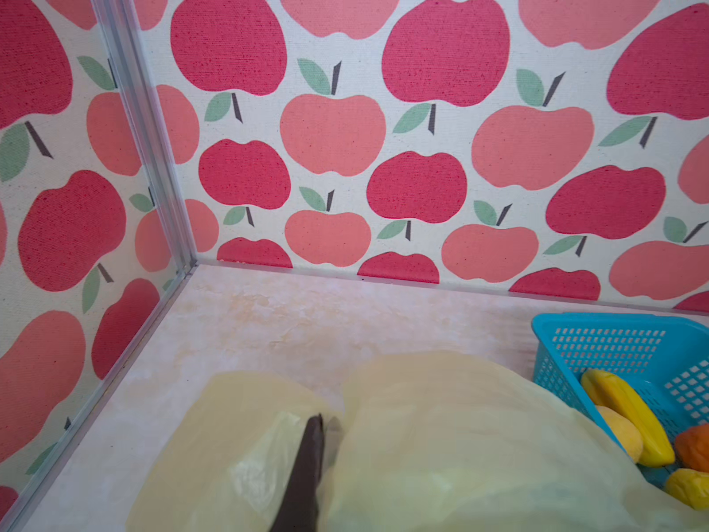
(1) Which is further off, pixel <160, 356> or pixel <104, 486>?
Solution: pixel <160, 356>
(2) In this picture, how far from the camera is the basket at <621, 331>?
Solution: 20.0in
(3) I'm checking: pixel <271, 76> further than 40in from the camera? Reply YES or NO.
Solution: NO
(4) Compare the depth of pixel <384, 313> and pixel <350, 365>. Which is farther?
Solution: pixel <384, 313>
